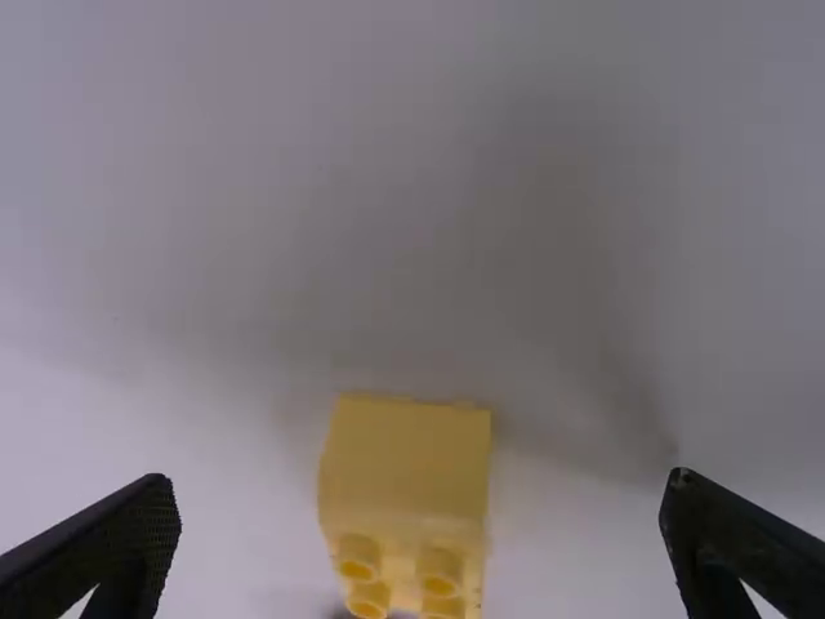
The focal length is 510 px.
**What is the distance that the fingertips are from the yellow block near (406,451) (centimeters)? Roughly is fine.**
1cm, roughly.

